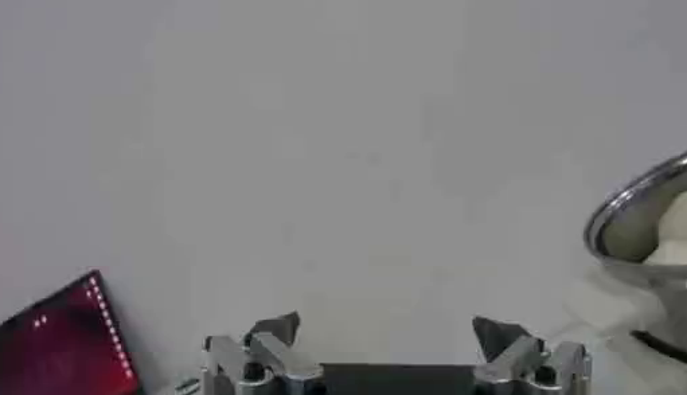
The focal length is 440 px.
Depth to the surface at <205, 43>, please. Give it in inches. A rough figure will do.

Around 30 in

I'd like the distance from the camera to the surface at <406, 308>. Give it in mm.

Around 726 mm

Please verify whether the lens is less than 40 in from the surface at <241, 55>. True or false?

True

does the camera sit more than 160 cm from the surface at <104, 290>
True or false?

False

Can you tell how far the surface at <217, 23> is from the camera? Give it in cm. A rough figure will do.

Around 76 cm

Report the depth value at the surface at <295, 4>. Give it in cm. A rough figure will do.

Around 72 cm

